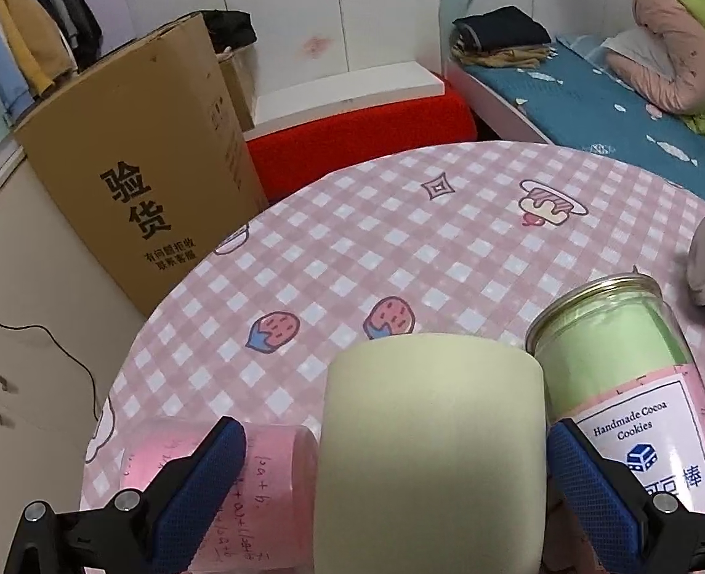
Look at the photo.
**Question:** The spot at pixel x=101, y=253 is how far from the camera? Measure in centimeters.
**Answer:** Looks like 86.5 cm.

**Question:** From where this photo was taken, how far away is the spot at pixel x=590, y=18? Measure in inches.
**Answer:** Roughly 45.0 in from the viewpoint.

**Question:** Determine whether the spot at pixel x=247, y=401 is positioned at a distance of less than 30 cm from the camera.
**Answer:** Yes

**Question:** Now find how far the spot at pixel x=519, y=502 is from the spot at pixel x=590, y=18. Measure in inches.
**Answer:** Roughly 77.3 in in a straight line.

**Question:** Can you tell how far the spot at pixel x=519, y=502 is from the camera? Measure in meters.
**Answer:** It's roughly 0.080 m from the lens.

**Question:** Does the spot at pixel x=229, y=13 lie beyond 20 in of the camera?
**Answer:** Yes

